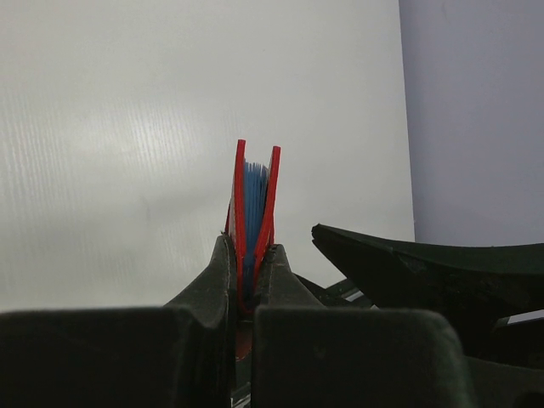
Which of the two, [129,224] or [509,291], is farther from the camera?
[129,224]

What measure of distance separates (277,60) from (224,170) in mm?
176

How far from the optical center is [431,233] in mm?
715

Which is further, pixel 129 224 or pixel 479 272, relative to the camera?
pixel 129 224

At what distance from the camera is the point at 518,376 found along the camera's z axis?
0.087 m

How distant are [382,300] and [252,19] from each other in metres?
0.399

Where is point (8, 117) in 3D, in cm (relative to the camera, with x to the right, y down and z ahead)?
(-22.0, -7.5, 27.2)

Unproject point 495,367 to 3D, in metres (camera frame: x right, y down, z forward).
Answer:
(0.061, 0.044, 0.091)

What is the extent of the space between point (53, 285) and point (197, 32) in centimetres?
30.3

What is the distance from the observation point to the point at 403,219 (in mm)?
678

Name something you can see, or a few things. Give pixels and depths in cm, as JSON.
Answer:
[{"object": "card holder", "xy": [256, 191], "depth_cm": 13.8}]

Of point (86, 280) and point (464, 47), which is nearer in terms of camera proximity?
point (86, 280)

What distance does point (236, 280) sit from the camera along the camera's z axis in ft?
0.315

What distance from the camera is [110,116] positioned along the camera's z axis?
32.2 cm

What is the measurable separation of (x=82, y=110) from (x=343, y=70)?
402 mm

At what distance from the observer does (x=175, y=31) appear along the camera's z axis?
36.1 cm

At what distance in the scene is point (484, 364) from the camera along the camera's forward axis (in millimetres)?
93

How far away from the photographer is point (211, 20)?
0.388 metres
